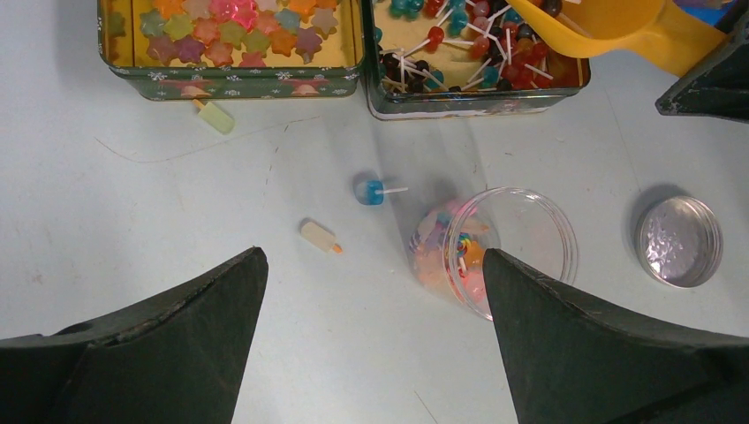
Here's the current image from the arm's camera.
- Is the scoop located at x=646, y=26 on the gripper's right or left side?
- right
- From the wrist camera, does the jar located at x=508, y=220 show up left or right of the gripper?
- right
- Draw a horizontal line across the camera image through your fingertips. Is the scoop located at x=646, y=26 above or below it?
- above
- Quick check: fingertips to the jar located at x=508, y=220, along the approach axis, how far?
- 0.125 meters
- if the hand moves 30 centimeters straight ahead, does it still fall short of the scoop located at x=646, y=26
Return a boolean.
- false
